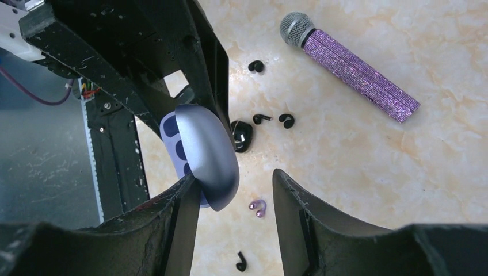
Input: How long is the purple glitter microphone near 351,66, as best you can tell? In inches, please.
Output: roughly 9.2 in
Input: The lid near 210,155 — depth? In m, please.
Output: roughly 0.127 m
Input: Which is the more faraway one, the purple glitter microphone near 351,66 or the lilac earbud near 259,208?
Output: the lilac earbud
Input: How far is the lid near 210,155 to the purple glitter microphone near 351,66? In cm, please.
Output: roughly 31.0 cm
